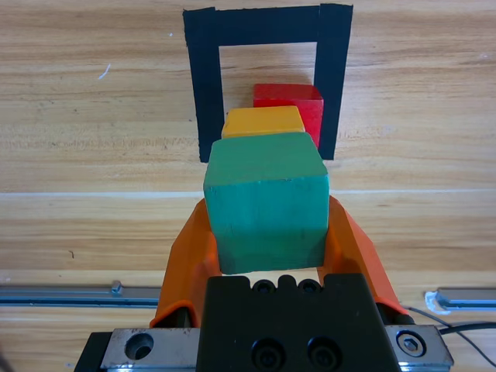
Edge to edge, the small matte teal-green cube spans 0.042 meters.
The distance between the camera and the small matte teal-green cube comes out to 0.105 meters.
